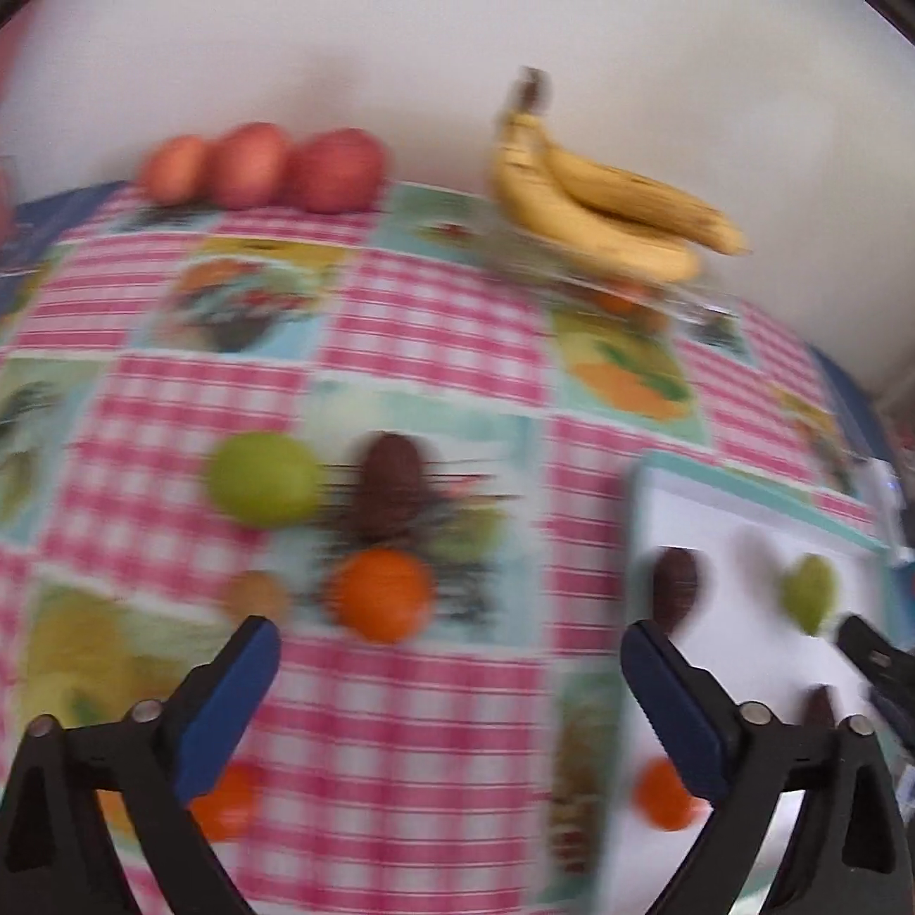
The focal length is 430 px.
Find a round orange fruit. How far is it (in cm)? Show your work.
Pixel: (381, 595)
Opposite edges: (333, 567), (429, 620)
Size in the image = √((429 − 333)² + (620 − 567)²) = 110 px
Actual size ≈ 3.9 cm
Depth = focal length × actual size ÷ size in the image = 430 × 3.9 ÷ 110 = 15.2 cm
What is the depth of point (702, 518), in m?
0.215
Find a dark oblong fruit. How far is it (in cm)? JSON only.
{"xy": [392, 497], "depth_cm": 16.4}
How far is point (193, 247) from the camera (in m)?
0.228
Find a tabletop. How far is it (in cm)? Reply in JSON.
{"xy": [433, 331], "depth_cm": 22.8}
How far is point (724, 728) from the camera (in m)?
0.061
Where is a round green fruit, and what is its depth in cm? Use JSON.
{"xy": [264, 479], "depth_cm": 14.8}
